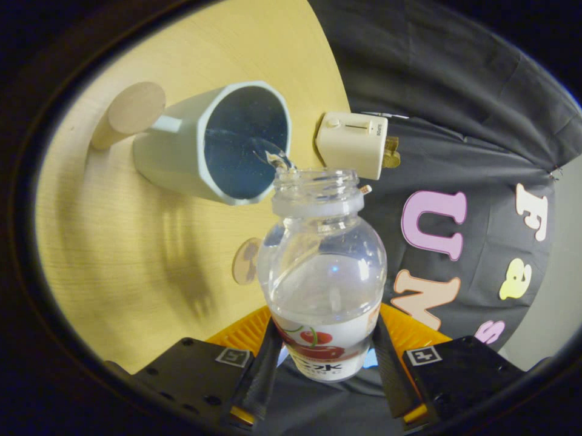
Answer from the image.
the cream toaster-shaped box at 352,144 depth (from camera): 393 mm.
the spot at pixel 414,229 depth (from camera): 692 mm.
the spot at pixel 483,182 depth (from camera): 582 mm.
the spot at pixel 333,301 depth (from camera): 78 mm.
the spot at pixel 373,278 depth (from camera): 81 mm.
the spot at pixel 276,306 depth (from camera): 89 mm.
